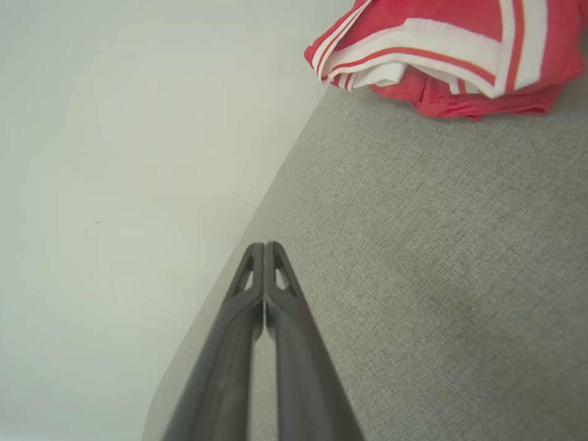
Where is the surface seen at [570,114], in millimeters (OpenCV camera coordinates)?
(138, -53, 155)

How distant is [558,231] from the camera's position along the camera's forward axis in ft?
0.46

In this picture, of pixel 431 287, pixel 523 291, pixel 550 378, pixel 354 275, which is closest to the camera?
pixel 550 378

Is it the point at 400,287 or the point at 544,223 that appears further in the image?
the point at 400,287

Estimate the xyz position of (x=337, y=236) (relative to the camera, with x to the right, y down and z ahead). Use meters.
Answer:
(0.039, 0.015, 0.274)

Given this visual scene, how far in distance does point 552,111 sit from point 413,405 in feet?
0.57

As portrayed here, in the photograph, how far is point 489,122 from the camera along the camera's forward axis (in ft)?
0.63

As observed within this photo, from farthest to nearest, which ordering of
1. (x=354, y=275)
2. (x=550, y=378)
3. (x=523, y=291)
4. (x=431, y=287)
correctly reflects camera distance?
1. (x=354, y=275)
2. (x=431, y=287)
3. (x=523, y=291)
4. (x=550, y=378)

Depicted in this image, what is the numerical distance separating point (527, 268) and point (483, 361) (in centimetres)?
4.9

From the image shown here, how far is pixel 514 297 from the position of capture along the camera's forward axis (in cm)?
14.2

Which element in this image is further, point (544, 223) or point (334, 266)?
point (334, 266)

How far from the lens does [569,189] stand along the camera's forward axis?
0.14 meters

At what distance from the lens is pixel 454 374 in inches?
5.84

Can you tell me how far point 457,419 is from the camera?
5.47 inches

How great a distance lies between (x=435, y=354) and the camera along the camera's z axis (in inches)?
6.29

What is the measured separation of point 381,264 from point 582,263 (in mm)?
108

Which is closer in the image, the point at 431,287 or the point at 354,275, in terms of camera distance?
the point at 431,287

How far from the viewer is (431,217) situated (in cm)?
19.8

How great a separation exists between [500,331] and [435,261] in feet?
0.17

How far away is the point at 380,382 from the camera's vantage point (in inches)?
7.00

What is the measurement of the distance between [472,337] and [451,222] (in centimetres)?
6.8

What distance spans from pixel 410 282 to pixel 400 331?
0.03m

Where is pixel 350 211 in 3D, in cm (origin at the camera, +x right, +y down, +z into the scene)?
(5.0, -0.8, 27.3)
